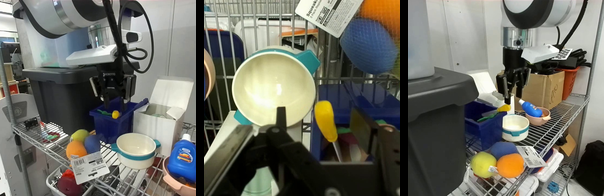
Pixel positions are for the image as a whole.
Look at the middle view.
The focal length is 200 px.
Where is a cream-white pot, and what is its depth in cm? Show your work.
Pixel: (274, 84)
Opposite edges: (232, 84), (315, 90)
Size in the image = sqrt((315 - 232)^2 + (90 - 84)^2) = 83 px
Physical size: about 12.4 cm
Distance from the camera = focal length * physical size / size in the image = 200 * 12.4 / 83 = 29.9 cm
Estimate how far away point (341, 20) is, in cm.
27.2
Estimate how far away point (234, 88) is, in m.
0.299
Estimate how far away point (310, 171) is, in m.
0.081
